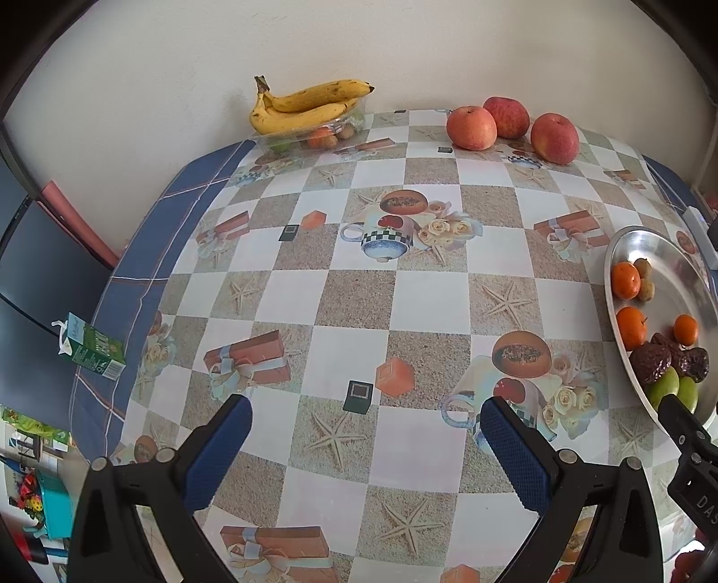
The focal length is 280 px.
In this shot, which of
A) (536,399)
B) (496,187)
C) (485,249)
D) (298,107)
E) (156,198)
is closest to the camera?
(536,399)

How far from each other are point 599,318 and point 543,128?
263mm

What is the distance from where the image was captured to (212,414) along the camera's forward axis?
21.9 cm

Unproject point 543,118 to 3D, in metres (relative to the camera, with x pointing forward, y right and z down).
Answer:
(0.244, 0.247, -0.271)

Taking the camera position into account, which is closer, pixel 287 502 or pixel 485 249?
pixel 287 502

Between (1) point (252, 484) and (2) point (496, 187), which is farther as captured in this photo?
(2) point (496, 187)

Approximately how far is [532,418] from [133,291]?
54.7 centimetres

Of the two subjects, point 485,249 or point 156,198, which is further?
point 156,198

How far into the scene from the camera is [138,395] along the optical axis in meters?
0.245

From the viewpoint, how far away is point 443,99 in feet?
1.194

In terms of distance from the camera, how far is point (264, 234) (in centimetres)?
30.5

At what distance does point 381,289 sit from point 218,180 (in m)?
0.408

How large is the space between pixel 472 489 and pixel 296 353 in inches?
6.98

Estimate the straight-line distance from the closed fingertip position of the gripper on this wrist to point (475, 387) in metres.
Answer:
0.102

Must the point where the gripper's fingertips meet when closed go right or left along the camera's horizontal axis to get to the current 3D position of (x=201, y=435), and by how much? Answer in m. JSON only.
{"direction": "left", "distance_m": 0.053}

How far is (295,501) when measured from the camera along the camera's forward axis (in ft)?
0.567

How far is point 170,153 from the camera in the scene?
1.627ft

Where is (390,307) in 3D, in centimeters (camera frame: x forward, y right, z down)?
(23.1, 2.2, -0.7)

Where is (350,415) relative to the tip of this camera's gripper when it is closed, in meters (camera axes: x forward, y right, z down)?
(0.068, -0.010, 0.040)

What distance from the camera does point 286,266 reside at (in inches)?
10.87

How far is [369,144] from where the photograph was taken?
0.359 meters

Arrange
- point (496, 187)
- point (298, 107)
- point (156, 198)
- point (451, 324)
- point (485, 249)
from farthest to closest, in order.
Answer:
1. point (156, 198)
2. point (298, 107)
3. point (496, 187)
4. point (485, 249)
5. point (451, 324)

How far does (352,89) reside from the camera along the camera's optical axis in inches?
11.93

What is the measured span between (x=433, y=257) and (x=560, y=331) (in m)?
0.134

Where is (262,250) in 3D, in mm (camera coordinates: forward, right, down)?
(294, -115, -75)

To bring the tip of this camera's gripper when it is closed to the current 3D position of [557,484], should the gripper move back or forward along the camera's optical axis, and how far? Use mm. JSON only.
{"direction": "back", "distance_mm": 78}

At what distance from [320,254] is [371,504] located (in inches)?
9.11
